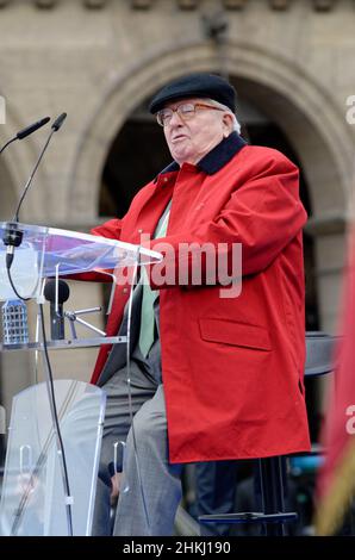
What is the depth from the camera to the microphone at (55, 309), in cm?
818.7
